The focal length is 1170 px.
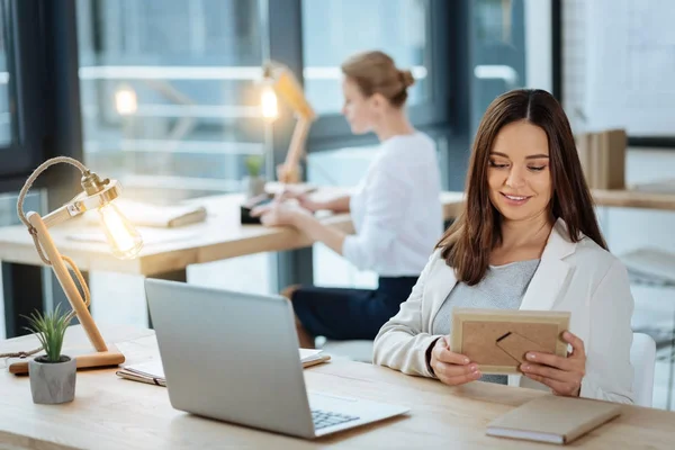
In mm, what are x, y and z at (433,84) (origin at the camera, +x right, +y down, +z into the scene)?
(515, -751, 6266)

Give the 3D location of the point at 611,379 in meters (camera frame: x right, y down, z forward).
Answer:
(0.52, 0.29, 2.21)

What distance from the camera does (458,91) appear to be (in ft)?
20.7

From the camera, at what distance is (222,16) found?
501 centimetres

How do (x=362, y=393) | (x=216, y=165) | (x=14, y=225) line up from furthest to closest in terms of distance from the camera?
(x=216, y=165)
(x=14, y=225)
(x=362, y=393)

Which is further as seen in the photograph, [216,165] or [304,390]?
[216,165]

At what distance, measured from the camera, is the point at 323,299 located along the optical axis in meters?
4.09

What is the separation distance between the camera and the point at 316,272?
5.53 m

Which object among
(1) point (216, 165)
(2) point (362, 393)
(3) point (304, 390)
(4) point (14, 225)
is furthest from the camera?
(1) point (216, 165)

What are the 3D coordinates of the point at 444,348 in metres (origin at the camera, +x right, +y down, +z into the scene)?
(0.20, 0.23, 2.18)

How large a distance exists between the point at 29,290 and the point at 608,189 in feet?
8.36

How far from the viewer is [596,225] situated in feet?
8.07

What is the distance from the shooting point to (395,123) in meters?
4.17

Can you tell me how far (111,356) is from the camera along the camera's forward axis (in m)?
2.41

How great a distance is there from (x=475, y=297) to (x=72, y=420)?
2.97ft

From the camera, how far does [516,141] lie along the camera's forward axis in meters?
2.44

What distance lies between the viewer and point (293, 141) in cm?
496

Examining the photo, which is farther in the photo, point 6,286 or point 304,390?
point 6,286

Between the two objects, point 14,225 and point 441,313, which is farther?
point 14,225

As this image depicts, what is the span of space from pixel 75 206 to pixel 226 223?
6.43ft

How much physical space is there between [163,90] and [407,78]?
1123 millimetres

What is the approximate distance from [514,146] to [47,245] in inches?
38.7

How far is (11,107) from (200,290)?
261 centimetres
